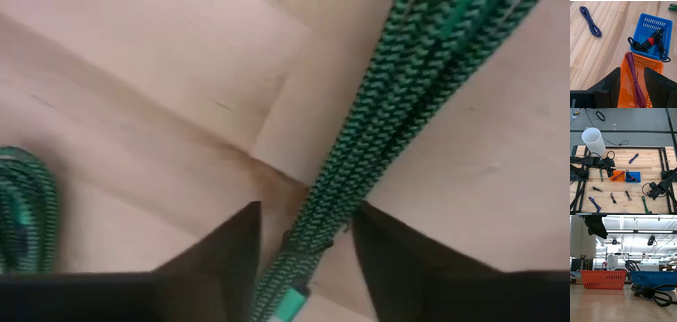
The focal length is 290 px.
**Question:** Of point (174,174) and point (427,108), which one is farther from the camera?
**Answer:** point (174,174)

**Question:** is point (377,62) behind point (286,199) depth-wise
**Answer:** nope

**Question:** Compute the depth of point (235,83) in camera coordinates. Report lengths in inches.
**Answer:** 3.5 inches

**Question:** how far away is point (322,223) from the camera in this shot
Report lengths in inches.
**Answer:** 3.6 inches

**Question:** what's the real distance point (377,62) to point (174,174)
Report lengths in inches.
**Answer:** 3.0 inches

